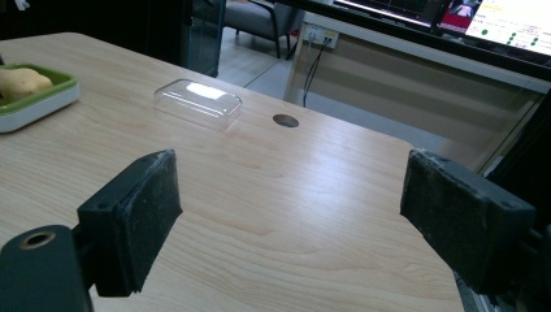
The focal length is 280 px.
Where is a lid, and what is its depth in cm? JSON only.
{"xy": [198, 100], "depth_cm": 46.2}
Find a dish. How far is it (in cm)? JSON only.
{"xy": [39, 103], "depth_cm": 34.9}
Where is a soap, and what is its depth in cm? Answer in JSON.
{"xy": [22, 81], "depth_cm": 36.3}
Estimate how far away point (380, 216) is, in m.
0.35
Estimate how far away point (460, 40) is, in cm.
121.2
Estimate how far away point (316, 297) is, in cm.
24.3
